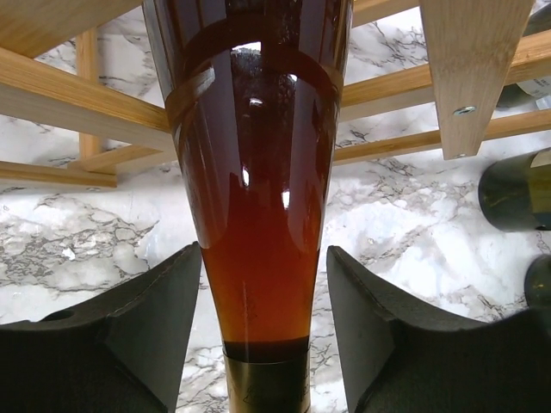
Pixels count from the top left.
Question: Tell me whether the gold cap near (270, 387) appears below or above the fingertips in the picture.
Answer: Below

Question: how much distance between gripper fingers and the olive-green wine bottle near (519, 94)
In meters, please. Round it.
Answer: 0.32m

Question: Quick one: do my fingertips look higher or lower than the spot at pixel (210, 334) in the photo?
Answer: Higher

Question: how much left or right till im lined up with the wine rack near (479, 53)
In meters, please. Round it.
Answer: Right 0.06m

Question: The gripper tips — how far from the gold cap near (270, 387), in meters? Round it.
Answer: 0.06m

